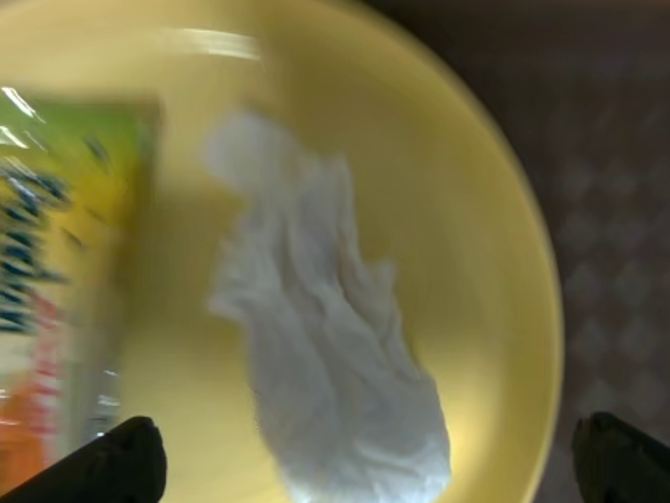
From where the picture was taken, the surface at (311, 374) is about 0.139 m away.
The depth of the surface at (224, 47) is 0.148 m.
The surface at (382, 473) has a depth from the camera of 0.132 m.
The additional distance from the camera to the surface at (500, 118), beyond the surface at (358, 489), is 0.035 m.
